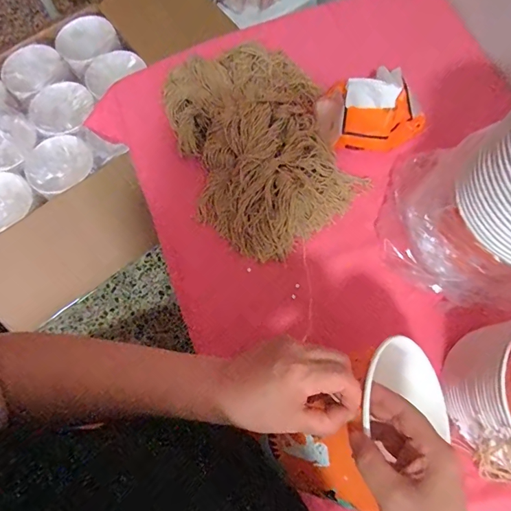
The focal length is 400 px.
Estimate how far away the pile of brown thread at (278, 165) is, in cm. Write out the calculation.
Endpoints: (191, 56), (292, 251)
Real size ≈ 31.6 cm
Size in pixels = √((292 − 191)² + (251 − 56)²) = 220 px
Depth = focal length × real size ÷ size in pixels = 400 × 31.6 ÷ 220 = 57.5 cm
